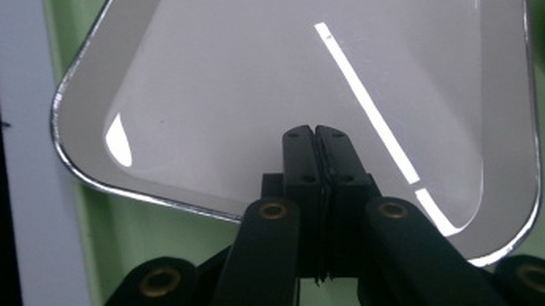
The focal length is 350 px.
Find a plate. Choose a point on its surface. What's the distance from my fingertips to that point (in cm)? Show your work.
Where the fingertips would meet: at (310, 153), depth ≈ 11.2 cm
Plate: at (257, 38), depth ≈ 14.2 cm
Ahead = object depth − fingertip depth = 14.2 − 11.2 = 3.0 cm
Right of the fingertips ≈ -1.9 cm
Down from the fingertips ≈ -4.5 cm
Total distance = √(ahead² + right² + down²) = √(3.0² + (-1.9)² + (-4.5)²) = 5.7 cm
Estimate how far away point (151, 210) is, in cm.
11.5
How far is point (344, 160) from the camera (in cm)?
8.5
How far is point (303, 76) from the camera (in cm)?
13.5
